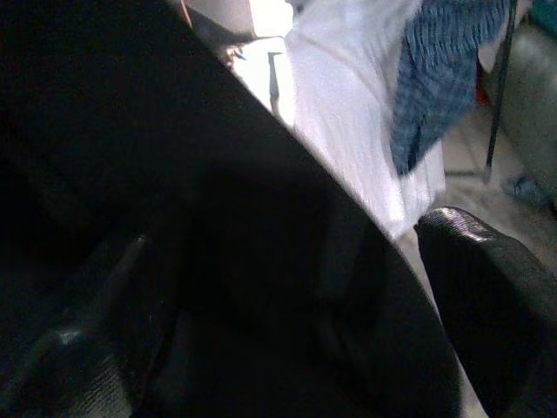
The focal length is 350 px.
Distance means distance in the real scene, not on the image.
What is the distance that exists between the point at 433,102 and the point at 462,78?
73 mm

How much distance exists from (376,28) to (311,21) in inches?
6.07

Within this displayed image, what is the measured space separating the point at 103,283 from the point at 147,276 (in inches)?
0.44

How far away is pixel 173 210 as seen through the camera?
0.088 m

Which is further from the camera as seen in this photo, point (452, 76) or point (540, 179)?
point (540, 179)

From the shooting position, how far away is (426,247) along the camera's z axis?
0.324 ft

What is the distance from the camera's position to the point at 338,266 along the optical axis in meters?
0.114

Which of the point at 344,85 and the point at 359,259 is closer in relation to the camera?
the point at 359,259

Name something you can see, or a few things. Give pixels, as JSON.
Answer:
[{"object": "cloth", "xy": [217, 261]}]

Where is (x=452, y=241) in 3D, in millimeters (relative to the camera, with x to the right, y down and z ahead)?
(42, 8, 84)

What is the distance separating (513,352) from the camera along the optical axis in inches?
2.46

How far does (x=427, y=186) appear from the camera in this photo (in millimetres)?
954

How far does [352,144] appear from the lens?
784mm

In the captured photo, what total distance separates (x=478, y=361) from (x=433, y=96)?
71.7 cm

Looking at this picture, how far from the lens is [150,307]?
0.239 ft

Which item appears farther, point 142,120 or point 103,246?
point 142,120

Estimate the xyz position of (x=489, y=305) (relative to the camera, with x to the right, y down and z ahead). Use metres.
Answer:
(0.041, 0.019, 0.069)

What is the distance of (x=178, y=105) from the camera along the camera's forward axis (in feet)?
0.320
